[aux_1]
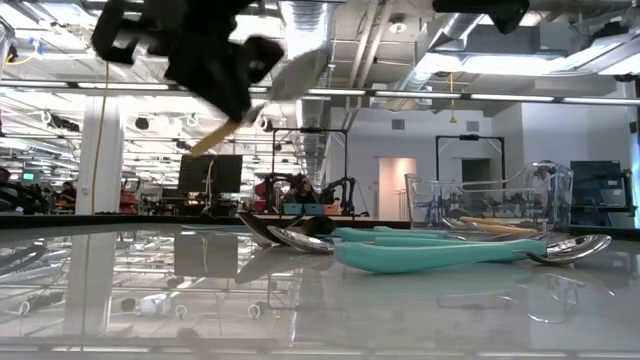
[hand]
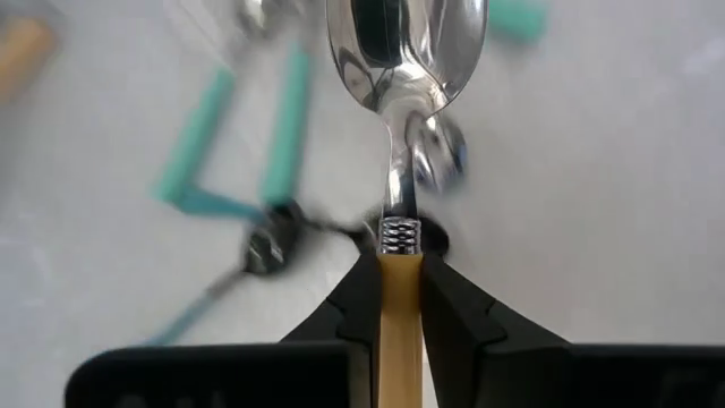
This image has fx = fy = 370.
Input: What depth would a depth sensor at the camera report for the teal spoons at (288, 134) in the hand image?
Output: 24.4 cm.
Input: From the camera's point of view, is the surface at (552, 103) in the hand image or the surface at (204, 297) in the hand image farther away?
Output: The surface at (204, 297) in the hand image.
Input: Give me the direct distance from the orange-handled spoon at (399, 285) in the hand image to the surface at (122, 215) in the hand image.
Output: 27.3 cm.
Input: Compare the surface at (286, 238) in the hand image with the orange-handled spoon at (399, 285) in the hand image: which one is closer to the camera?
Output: The orange-handled spoon at (399, 285) in the hand image.
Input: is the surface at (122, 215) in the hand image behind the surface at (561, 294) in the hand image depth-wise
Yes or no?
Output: Yes.
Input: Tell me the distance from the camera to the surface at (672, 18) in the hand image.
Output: 20.1 cm.
